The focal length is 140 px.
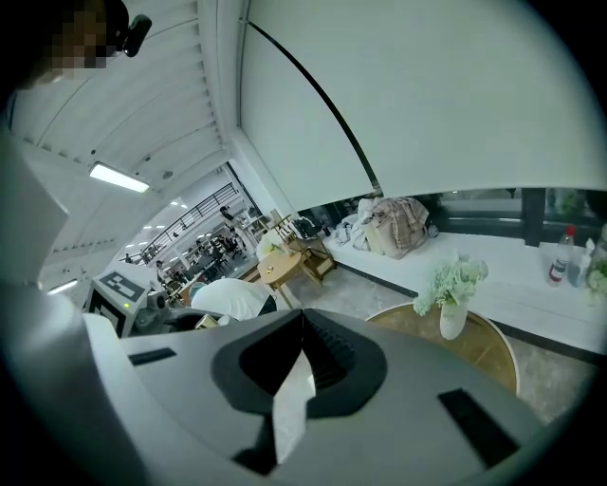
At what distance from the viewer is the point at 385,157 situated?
2.192 feet

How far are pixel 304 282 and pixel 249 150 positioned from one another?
234.8 cm

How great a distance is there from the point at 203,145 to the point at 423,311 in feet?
12.02

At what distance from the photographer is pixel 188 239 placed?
358.2cm

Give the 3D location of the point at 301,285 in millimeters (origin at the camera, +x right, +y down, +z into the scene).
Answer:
(-17, 605, 1888)

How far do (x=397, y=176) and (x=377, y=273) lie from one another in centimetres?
76.6

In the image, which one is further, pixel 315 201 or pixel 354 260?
pixel 315 201

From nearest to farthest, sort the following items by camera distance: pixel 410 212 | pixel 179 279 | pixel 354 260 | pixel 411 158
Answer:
pixel 411 158
pixel 410 212
pixel 354 260
pixel 179 279

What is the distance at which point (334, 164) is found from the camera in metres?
1.03

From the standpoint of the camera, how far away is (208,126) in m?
1.85

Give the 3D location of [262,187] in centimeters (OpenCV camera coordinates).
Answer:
(-73.5, -97.5, 248.2)

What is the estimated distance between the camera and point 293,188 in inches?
77.31

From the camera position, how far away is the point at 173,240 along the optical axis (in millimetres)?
3450

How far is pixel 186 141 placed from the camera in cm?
180.2

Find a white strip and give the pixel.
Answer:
[291, 403]

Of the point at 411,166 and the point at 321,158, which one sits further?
the point at 321,158

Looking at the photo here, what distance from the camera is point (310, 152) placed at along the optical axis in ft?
3.80

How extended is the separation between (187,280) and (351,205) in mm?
4281
